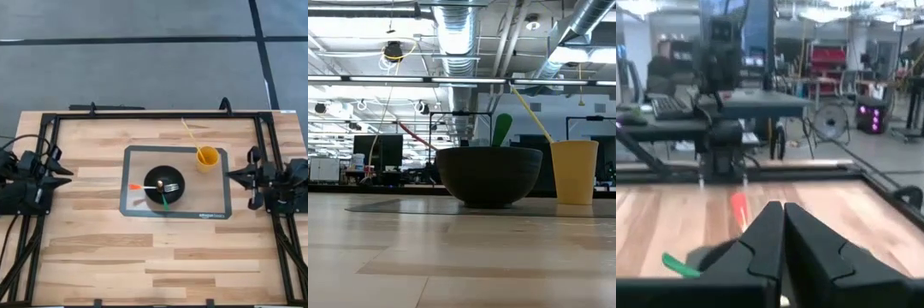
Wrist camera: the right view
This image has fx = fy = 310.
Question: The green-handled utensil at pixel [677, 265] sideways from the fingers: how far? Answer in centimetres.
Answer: Something like 9.0 centimetres left.

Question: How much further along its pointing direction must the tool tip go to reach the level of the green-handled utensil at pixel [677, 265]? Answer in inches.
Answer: Approx. 6.5 inches.

